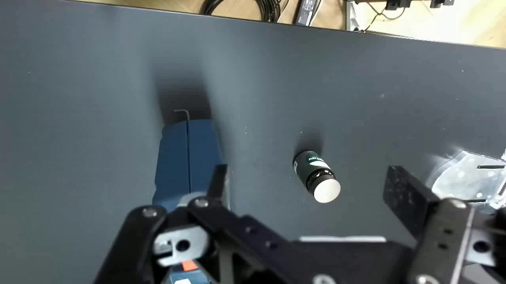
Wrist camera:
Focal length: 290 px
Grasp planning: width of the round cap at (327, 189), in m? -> about 0.055 m
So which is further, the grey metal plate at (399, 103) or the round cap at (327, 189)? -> the grey metal plate
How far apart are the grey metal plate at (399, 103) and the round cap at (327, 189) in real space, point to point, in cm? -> about 27.1 cm
